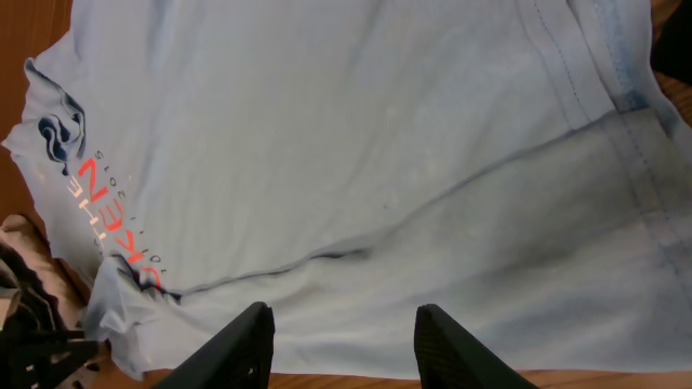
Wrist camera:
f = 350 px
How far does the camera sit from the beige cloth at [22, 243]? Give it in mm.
574 mm
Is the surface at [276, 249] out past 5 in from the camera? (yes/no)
yes
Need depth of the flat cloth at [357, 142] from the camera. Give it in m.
0.207 m
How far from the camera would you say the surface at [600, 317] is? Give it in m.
0.169 m
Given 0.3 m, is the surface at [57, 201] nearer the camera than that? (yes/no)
no
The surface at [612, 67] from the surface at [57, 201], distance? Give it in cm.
62.4 cm
